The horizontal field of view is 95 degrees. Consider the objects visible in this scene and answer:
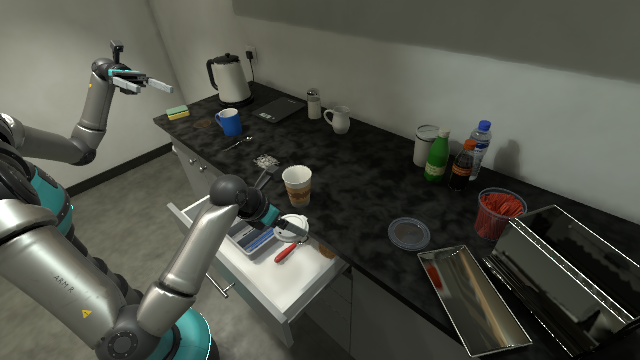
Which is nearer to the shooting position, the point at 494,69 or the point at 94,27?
the point at 494,69

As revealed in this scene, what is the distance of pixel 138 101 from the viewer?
2406mm

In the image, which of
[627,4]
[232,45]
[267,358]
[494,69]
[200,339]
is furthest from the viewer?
[232,45]

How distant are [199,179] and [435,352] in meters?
1.292

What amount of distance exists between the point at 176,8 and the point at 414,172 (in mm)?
1934

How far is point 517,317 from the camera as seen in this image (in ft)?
2.054

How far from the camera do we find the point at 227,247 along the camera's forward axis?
982mm

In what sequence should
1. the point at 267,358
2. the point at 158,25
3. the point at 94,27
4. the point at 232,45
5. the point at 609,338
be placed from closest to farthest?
the point at 609,338 → the point at 267,358 → the point at 232,45 → the point at 94,27 → the point at 158,25

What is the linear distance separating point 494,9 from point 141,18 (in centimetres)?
240.1

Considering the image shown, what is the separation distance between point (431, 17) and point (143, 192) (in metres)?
2.330

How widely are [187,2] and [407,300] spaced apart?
2.059 meters

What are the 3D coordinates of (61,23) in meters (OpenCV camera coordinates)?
(-1.664, -1.007, 1.895)

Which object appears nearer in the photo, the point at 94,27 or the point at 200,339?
the point at 200,339

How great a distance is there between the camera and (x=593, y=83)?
2.363 feet

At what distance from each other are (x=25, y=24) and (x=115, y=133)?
83.3 centimetres

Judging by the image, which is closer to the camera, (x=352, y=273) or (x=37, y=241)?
(x=37, y=241)

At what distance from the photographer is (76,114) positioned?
7.035 feet

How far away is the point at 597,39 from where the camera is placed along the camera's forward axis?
678 millimetres

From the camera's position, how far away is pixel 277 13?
4.388ft

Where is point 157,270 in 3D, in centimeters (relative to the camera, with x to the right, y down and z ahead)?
(-97.5, 54.3, 176.5)

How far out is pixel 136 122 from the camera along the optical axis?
8.072 feet

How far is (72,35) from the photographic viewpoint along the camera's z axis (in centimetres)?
195.6

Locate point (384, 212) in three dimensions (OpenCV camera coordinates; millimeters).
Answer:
(193, 97, 879)
